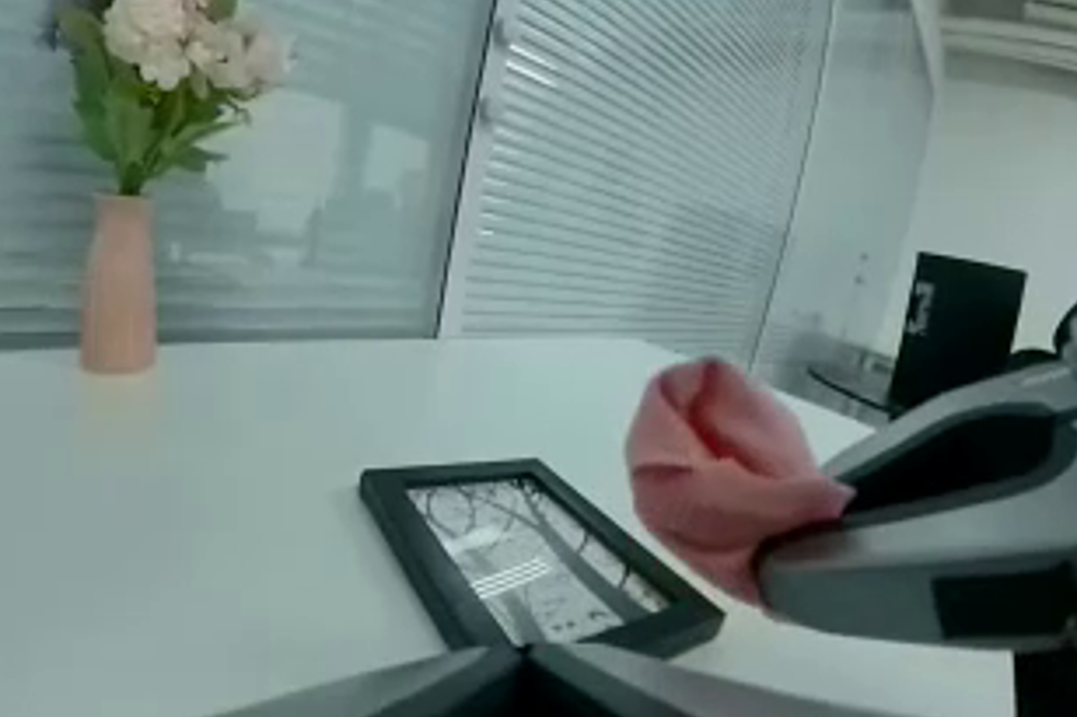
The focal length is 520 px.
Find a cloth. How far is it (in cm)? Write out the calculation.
Pixel: (711, 466)
Endpoints: (641, 402), (790, 533)
Size in the image = √((790 - 641)² + (533 - 402)²) = 198 px
True size ≈ 5.4 cm
Depth = focal length · true size / size in the image = 520 · 5.4 / 198 = 14.2 cm
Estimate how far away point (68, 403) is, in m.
0.279
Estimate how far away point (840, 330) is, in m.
2.007
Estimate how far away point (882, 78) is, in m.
1.600
